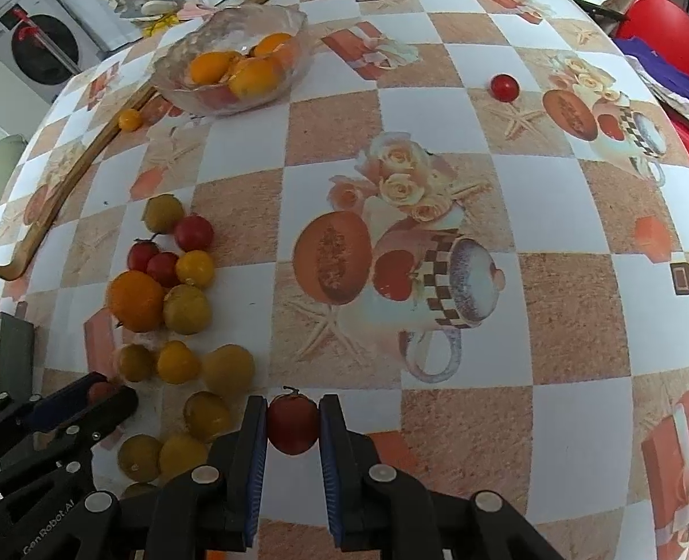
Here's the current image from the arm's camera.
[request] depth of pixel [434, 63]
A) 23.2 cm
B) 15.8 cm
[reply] A) 23.2 cm
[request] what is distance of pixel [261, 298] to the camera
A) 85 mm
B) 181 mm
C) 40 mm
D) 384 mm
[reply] B) 181 mm
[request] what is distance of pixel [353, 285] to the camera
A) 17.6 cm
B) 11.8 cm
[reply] A) 17.6 cm
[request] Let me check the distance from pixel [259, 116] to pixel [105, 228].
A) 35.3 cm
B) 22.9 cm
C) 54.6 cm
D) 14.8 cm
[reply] D) 14.8 cm
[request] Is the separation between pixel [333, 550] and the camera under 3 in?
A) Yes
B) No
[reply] B) No
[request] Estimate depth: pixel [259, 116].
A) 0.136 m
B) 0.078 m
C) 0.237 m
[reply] C) 0.237 m
